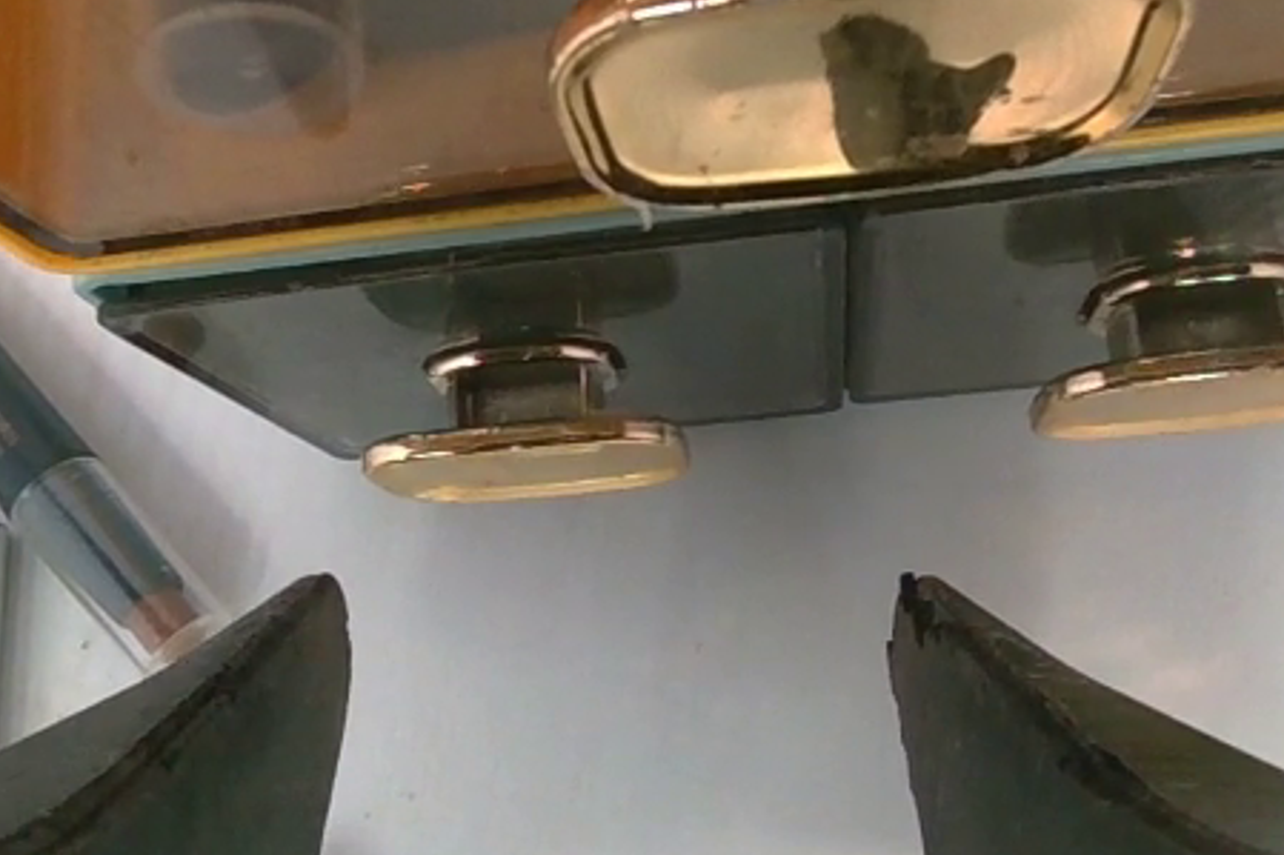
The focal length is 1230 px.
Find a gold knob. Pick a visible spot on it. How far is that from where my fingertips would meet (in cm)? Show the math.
Where the fingertips would meet: at (616, 609), depth ≈ 14.9 cm
Gold knob: at (536, 444), depth ≈ 14.2 cm
Ahead = object depth - fingertip depth = 14.2 - 14.9 = -0.7 cm
Right of the fingertips ≈ -0.9 cm
Down from the fingertips ≈ -2.0 cm
Total distance = √(ahead² + right² + down²) = √((-0.7)² + (-0.9)² + (-2.0)²) = 2.3 cm
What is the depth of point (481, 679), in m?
0.187
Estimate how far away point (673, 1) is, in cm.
7.2
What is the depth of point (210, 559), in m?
0.199
